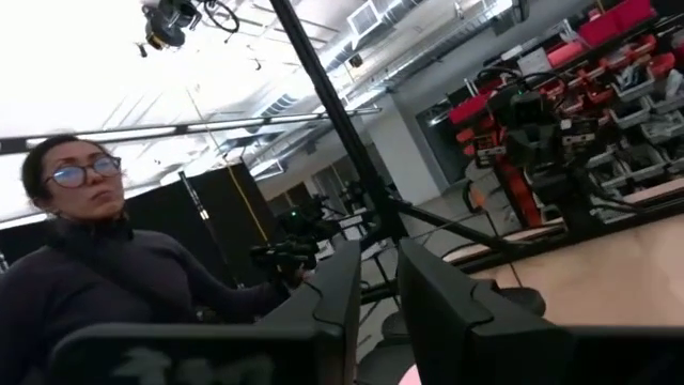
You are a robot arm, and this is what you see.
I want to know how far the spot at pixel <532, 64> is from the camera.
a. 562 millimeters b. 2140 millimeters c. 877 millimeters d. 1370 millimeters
b.

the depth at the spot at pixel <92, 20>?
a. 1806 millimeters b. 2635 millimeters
b.

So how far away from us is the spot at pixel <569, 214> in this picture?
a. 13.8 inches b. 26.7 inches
b.

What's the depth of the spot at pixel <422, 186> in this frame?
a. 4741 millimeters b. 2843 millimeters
a.

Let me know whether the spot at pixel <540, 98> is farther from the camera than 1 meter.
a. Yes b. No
b.

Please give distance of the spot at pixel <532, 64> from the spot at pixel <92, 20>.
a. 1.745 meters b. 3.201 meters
b.

